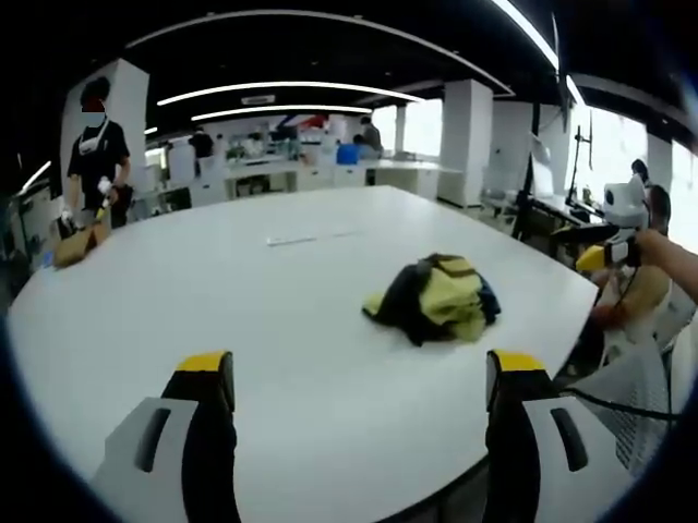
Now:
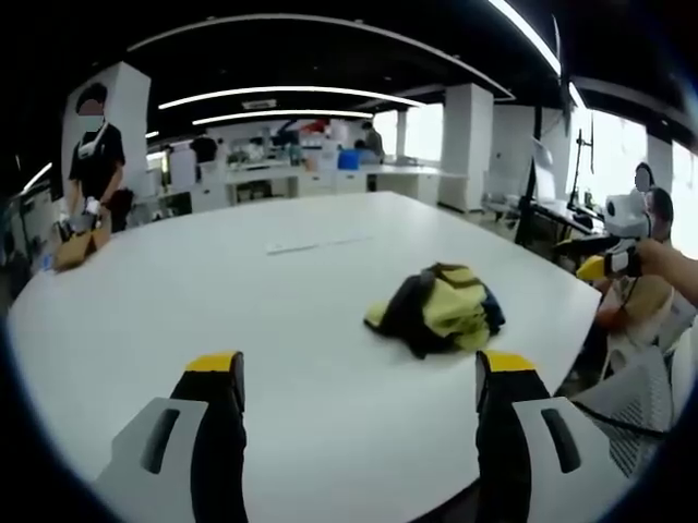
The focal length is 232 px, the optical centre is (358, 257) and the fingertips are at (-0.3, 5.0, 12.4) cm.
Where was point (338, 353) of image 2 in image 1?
[336, 342]
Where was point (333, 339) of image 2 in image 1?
[331, 328]
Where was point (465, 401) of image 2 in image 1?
[461, 388]
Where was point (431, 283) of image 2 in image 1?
[427, 273]
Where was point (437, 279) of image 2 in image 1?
[434, 268]
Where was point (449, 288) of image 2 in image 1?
[446, 277]
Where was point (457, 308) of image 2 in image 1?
[453, 297]
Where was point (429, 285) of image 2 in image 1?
[426, 275]
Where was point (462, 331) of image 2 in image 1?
[458, 320]
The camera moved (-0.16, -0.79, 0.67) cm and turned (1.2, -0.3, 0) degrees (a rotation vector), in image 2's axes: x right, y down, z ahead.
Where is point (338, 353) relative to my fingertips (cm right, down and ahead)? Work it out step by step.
Same point in image 1: (336, 342)
Lens distortion: small
Corrected for the turn = (336, 342) rotated by (-1.2, 0.3, 0) degrees = (337, 348)
Disparity in y = 348 - 353 = -5 px, too small to triangulate
Depth ~ 28.6 cm
Right of the camera ~ -2.7 cm
Down from the camera ~ 12.7 cm
From the fingertips = (right, down, depth) - fingertips = (-2.7, 12.7, 28.6) - (-0.3, 5.0, 12.4) = (-2.4, 7.7, 16.2) cm
If I closed now, would that point be between the fingertips? no
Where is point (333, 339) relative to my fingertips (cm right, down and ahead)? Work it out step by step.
Same point in image 1: (331, 328)
Lens distortion: small
Corrected for the turn = (331, 328) rotated by (-1.2, 0.3, 0) degrees = (332, 333)
Disparity in y = 333 - 339 = -6 px, too small to triangulate
Depth ~ 30.7 cm
Right of the camera ~ -3.6 cm
Down from the camera ~ 11.4 cm
From the fingertips = (right, down, depth) - fingertips = (-3.6, 11.4, 30.7) - (-0.3, 5.0, 12.4) = (-3.3, 6.4, 18.3) cm
If I closed now, would that point be between the fingertips? no
